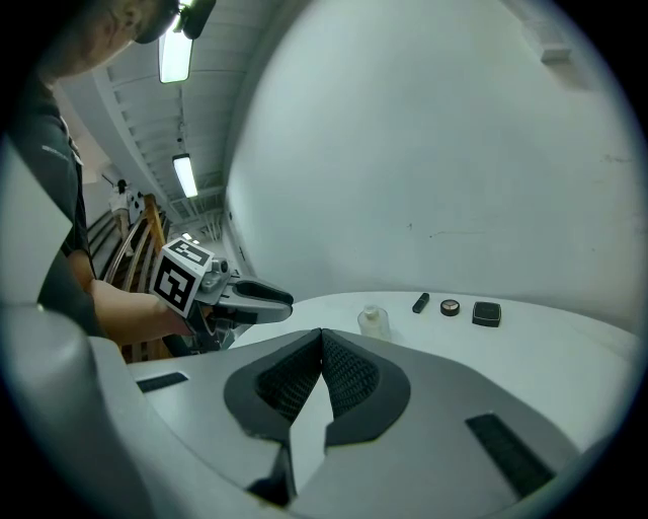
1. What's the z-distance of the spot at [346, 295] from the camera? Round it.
approx. 60 cm
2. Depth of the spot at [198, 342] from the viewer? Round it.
approx. 18 cm
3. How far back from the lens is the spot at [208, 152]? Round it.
approx. 163 cm
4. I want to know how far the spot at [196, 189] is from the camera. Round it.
approx. 193 cm
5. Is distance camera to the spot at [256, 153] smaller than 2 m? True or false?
true
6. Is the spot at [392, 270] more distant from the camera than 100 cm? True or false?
false
